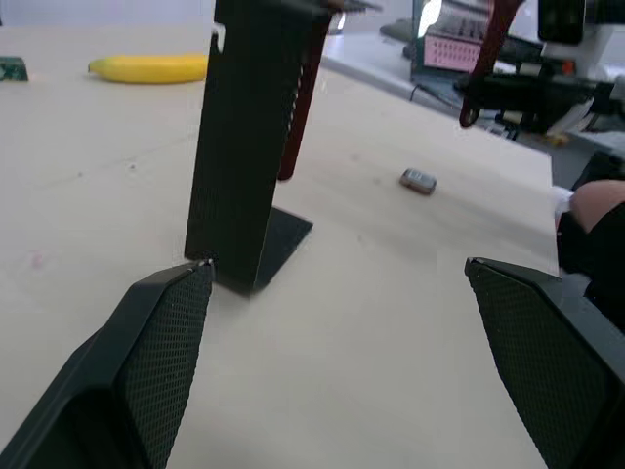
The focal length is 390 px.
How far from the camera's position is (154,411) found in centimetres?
6.7

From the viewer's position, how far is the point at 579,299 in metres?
0.070

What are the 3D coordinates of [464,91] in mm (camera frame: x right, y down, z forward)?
(137, -126, 331)

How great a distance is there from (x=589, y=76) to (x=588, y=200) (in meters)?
0.196

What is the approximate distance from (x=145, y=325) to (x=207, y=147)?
0.470 ft

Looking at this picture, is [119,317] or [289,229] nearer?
[119,317]

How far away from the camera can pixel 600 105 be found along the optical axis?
31.2 cm

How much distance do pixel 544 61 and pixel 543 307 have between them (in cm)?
33.8

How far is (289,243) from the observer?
30.0 cm

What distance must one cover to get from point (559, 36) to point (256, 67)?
11.14 inches

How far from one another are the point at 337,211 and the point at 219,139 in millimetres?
189

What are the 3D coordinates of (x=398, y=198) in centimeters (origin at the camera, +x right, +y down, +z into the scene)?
(9.8, -3.9, 41.3)

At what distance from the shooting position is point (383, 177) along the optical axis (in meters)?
0.447

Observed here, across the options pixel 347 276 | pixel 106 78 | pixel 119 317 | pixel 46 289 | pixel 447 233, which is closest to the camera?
pixel 119 317

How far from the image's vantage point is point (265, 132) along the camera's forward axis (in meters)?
0.180

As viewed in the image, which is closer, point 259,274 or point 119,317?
point 119,317

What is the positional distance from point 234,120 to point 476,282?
13.3 cm

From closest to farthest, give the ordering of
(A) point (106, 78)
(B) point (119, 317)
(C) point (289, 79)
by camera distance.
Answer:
(B) point (119, 317)
(C) point (289, 79)
(A) point (106, 78)

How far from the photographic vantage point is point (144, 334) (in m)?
0.064

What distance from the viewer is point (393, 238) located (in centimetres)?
34.6

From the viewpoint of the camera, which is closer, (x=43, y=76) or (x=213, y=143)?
(x=213, y=143)

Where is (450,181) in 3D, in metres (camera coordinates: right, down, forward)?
(0.183, -0.070, 0.489)

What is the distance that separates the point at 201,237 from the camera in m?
0.225
